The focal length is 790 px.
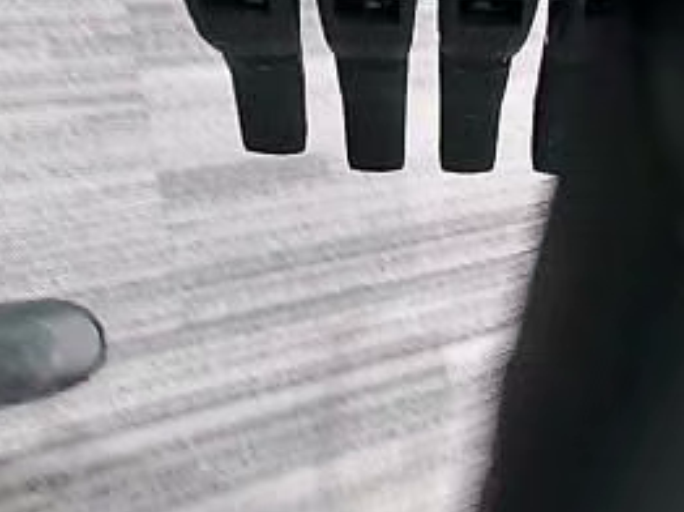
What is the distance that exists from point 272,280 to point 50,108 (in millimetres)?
198

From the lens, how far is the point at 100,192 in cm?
59.5

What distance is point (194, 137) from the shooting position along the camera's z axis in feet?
2.01

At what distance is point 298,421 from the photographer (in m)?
0.62

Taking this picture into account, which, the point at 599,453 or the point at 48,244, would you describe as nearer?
the point at 599,453

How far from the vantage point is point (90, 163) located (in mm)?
593

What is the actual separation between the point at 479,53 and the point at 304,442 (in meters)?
0.53

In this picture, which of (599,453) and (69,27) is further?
(69,27)

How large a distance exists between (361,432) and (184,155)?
255mm

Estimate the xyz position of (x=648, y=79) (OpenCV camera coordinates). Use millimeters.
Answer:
(24, -14, 60)

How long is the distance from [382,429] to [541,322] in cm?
58.1

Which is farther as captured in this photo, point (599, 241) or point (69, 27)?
point (69, 27)

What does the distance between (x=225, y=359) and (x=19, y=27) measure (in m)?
0.28

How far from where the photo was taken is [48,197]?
586 mm

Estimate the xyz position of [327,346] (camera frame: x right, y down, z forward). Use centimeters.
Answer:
(-1.1, 7.1, 63.1)

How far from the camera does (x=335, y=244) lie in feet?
2.09

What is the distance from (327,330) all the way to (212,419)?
10.8 centimetres

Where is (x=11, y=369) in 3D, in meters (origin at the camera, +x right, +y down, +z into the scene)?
(-0.214, 0.075, 0.551)

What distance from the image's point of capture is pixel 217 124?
0.62 meters

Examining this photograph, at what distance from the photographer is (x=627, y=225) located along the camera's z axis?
0.211 ft

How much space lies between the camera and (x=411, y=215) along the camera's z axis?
656 mm
